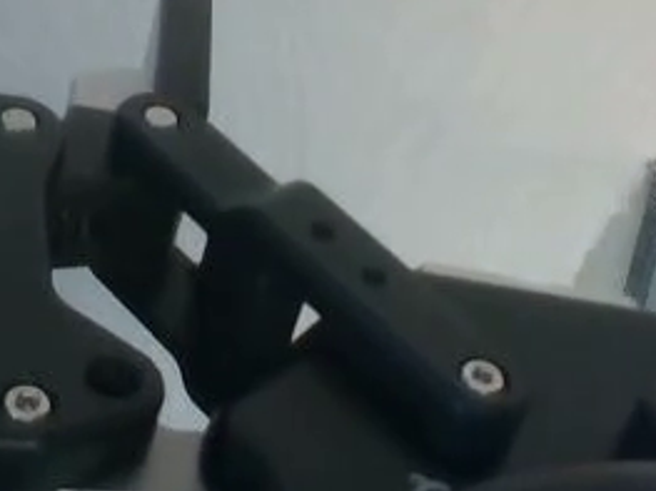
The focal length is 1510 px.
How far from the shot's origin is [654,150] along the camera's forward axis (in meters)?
0.486

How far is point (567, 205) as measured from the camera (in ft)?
1.642

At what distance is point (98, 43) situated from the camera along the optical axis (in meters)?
0.458

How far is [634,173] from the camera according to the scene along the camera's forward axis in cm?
49.2

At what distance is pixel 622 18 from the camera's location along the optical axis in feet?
1.491

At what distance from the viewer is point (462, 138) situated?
0.482 meters

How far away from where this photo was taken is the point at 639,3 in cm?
45.1
